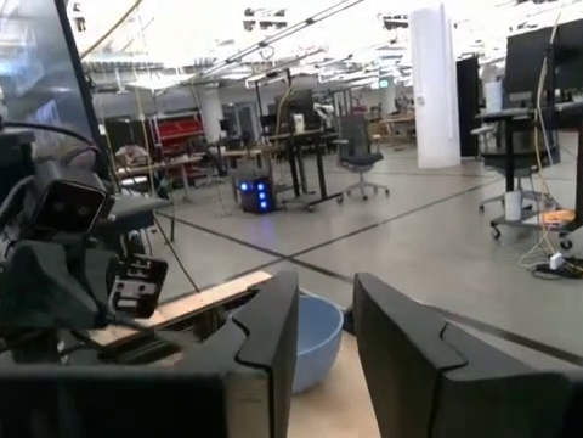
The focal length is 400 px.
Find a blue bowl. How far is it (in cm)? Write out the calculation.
Pixel: (321, 318)
Edges: (315, 384), (322, 299)
Size in pixels = √((322 - 315)² + (384 - 299)²) = 85 px
Actual size ≈ 10.6 cm
Depth = focal length × actual size / size in pixels = 400 × 10.6 / 85 = 49.9 cm
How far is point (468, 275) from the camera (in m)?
2.667
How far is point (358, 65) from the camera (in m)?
5.912
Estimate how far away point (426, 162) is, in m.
5.959
